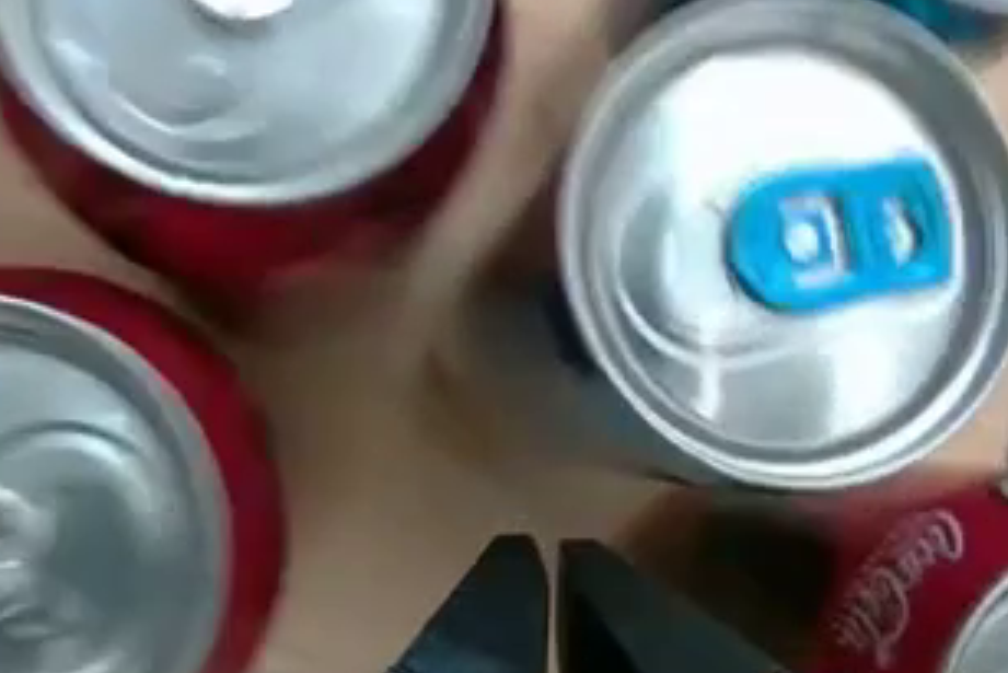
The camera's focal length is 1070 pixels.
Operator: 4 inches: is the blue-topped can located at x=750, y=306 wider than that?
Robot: no
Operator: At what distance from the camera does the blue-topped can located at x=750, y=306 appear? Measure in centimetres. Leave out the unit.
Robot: 11.1
